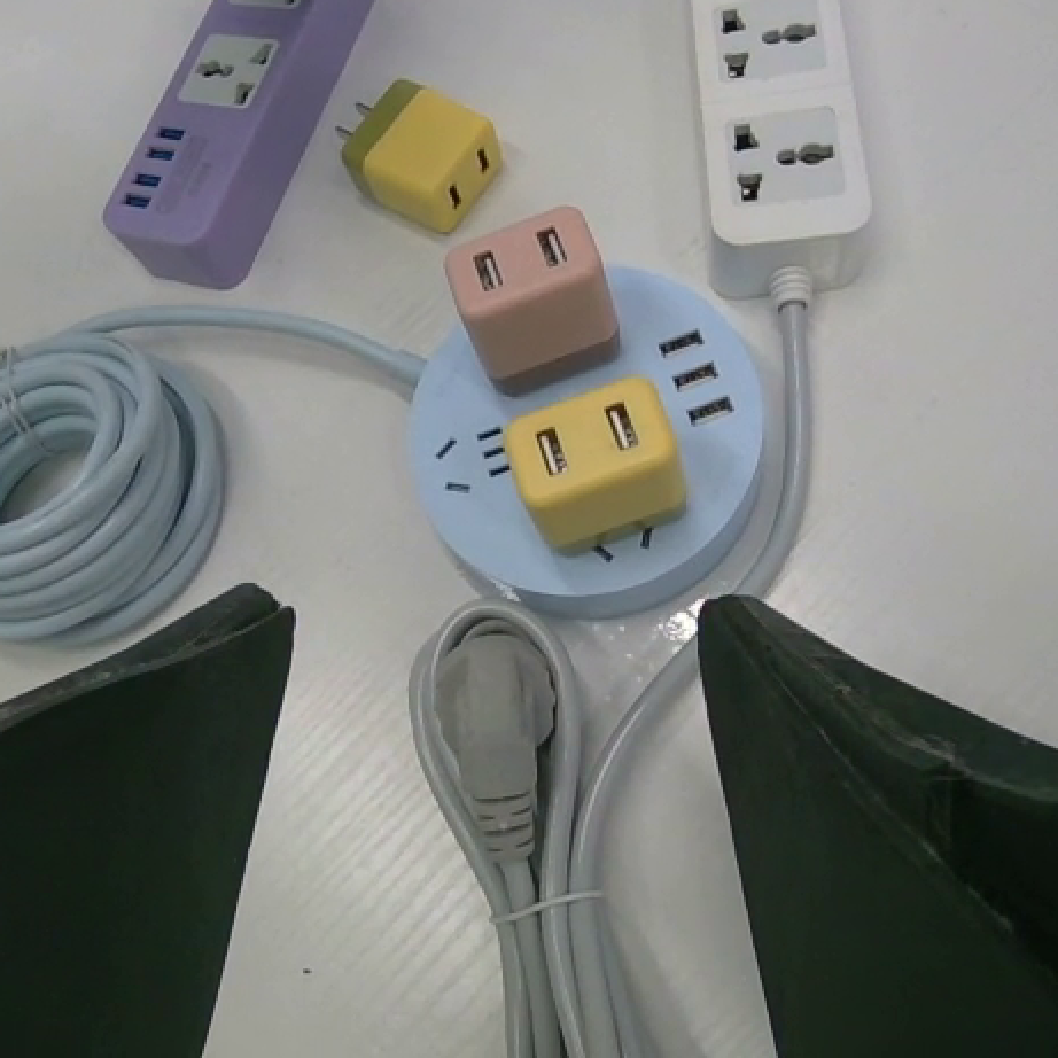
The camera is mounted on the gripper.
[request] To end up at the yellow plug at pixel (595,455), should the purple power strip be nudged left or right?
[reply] right
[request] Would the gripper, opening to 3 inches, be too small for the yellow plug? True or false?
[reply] false
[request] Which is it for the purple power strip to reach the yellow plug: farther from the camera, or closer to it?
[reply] closer
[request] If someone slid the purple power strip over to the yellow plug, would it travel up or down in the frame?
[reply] down
